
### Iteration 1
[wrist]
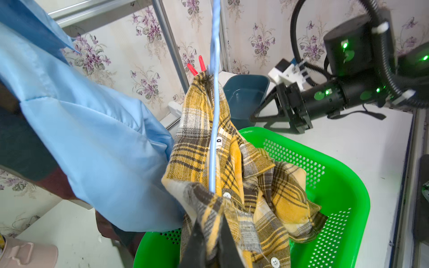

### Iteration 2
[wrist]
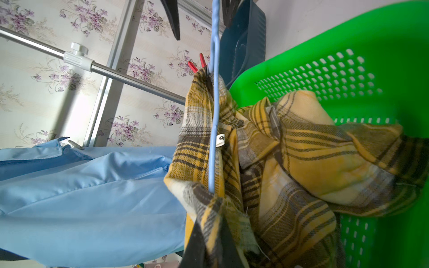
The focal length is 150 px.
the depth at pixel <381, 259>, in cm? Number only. 13.7
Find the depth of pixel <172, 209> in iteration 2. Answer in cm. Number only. 24.7
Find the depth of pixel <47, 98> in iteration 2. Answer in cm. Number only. 50.9
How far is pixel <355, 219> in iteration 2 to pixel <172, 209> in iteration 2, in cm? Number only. 23.7
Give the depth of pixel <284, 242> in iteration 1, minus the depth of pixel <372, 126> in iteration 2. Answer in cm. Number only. 10.7
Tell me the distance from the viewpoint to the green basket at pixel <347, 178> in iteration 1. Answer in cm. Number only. 26.6
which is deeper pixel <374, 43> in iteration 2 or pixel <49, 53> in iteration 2 pixel <49, 53> in iteration 2
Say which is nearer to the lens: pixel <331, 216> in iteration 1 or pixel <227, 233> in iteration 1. pixel <227, 233> in iteration 1
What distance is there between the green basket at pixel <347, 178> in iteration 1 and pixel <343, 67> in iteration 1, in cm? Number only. 17.9
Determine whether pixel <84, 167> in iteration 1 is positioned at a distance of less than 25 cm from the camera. yes
